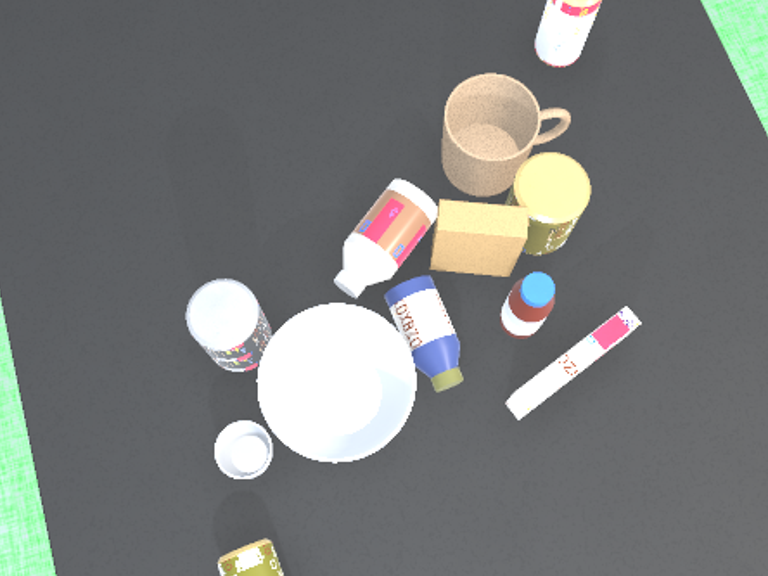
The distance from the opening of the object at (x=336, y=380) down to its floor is 66 millimeters.
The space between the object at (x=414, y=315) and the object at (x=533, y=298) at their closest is 51 millimeters.
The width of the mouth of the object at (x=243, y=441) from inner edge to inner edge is 50 millimeters.
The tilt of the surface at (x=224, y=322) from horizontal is 0°.
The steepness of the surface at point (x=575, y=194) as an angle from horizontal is 1°.
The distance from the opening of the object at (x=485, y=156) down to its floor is 104 millimeters.
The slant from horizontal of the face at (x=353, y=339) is 60°.
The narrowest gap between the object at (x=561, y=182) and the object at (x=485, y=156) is 8 millimeters.
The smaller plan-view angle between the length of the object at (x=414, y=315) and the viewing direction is 23°.
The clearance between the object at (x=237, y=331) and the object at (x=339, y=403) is 9 millimeters.
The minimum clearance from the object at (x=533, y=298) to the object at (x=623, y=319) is 37 millimeters.
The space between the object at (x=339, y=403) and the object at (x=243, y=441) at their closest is 13 millimeters.
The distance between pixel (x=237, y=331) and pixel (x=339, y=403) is 152 millimeters.
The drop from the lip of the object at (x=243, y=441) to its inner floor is 43 millimeters.
